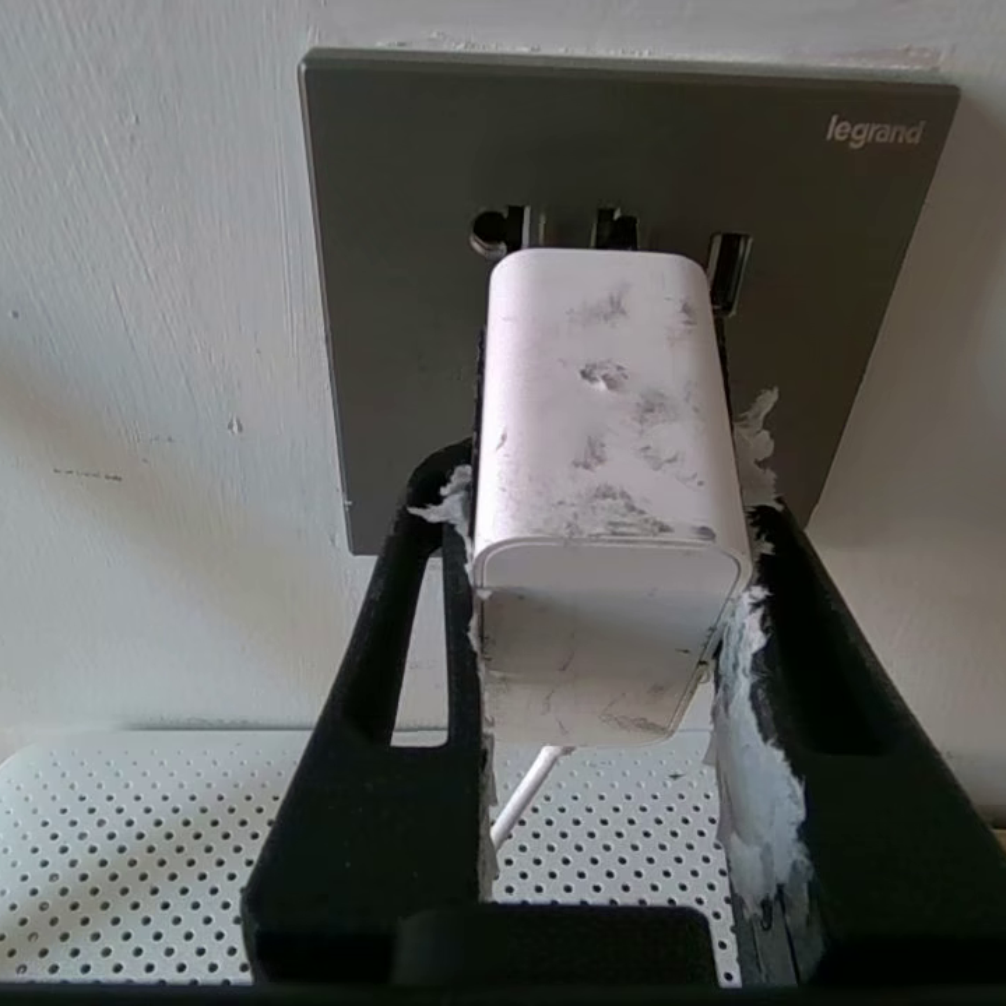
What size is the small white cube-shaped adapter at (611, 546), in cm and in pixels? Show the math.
Physical size ≈ 6.5 cm
Opposite edges: (611, 252), (611, 744)
Size in pixels = 744 - 252 = 492 px
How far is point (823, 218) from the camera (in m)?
0.131
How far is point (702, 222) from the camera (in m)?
0.131
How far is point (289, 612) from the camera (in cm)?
19.8
